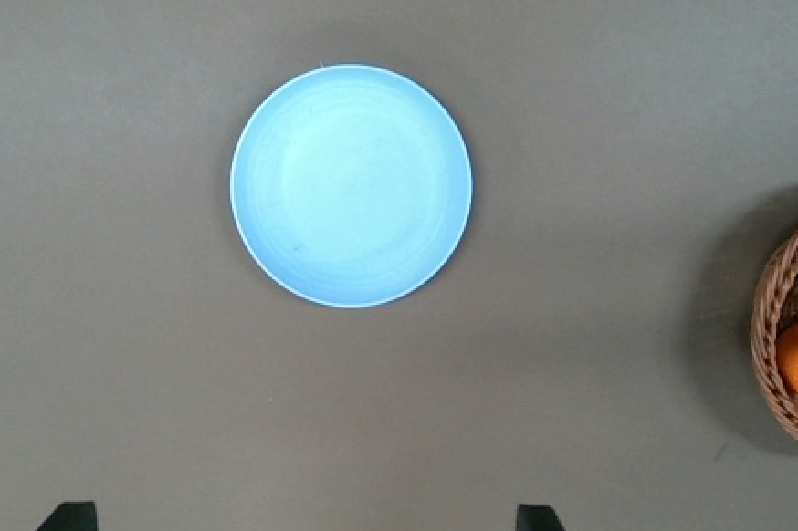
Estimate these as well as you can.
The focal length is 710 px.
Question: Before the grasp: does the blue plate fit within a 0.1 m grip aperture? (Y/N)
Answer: N

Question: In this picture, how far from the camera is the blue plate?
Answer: The depth is 0.597 m.

